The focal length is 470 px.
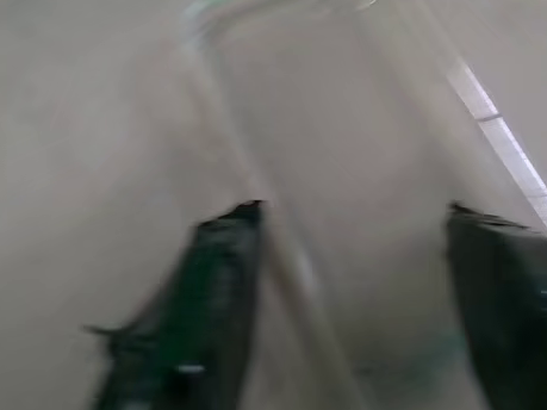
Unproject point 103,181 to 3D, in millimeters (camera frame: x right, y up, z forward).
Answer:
(-38, 5, 109)

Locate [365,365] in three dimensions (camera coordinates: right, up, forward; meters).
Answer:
(0.018, -0.031, 0.091)

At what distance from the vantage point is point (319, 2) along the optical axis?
0.396 ft

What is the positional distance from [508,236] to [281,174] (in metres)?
0.051

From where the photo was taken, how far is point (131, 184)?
0.109 meters

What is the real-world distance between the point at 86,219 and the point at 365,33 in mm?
81

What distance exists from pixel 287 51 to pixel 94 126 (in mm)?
50

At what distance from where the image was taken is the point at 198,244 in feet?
0.254

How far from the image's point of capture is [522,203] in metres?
0.103

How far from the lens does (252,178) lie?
10.9 centimetres

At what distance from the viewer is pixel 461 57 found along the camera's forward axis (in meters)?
0.115

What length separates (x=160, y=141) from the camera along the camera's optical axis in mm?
112

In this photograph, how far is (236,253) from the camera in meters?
0.078

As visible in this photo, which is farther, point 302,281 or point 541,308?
point 302,281

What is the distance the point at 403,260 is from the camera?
0.100 m

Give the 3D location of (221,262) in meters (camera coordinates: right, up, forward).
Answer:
(-0.008, -0.009, 0.073)

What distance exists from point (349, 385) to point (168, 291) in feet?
0.143

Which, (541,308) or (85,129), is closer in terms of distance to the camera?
(541,308)

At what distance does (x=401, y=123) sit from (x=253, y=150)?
0.119 ft

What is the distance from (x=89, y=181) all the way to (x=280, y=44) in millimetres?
56

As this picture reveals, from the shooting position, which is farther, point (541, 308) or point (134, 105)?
point (134, 105)
